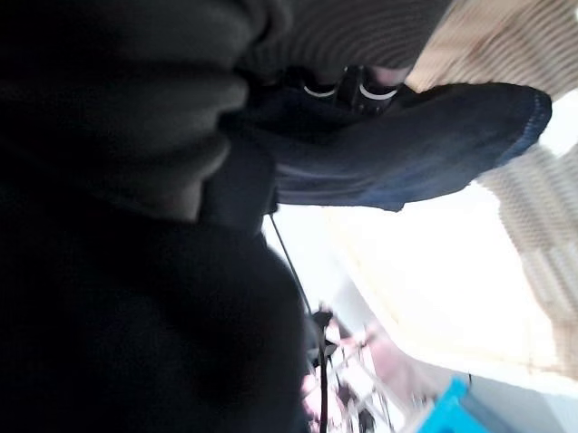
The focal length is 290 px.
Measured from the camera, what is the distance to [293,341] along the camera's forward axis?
6.9 centimetres

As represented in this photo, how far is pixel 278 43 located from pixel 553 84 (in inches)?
10.14

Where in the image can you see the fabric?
[408,143]

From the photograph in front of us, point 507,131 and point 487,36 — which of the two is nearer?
point 507,131

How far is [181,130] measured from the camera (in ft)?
0.195

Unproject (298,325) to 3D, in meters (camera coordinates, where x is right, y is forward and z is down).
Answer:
(0.002, 0.068, 0.027)

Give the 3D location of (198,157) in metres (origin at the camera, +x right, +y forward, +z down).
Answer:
(-0.020, 0.064, -0.013)

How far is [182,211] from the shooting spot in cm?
6.6

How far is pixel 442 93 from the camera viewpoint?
0.150 m

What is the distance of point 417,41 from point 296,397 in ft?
0.315

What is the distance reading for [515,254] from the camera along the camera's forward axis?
31.5cm

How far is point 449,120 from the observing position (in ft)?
0.469

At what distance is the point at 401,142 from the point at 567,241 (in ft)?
0.837

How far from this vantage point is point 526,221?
295 millimetres

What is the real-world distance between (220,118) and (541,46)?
255mm

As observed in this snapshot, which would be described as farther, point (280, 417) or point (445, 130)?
point (445, 130)

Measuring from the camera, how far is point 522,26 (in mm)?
226
